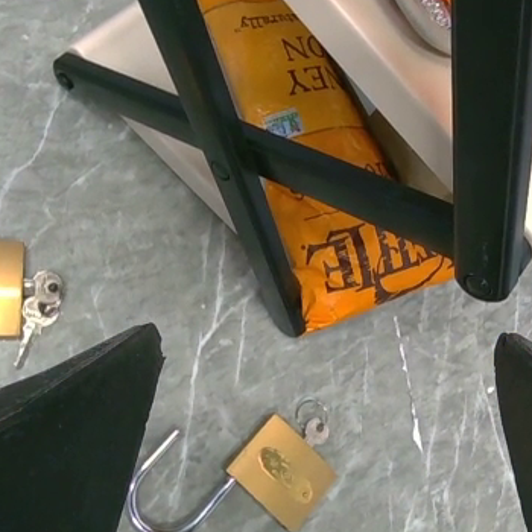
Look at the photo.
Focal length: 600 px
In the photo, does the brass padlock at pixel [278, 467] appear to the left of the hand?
Yep

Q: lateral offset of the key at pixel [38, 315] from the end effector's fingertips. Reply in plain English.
Roughly 184 millimeters left for the key at pixel [38, 315].

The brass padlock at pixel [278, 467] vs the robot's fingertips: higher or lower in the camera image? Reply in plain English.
In the camera image, the brass padlock at pixel [278, 467] appears lower than the robot's fingertips.

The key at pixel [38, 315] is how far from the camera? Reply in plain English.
Roughly 358 millimeters.

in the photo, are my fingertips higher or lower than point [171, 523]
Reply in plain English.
In the photo, the fingertips appear higher than point [171, 523].

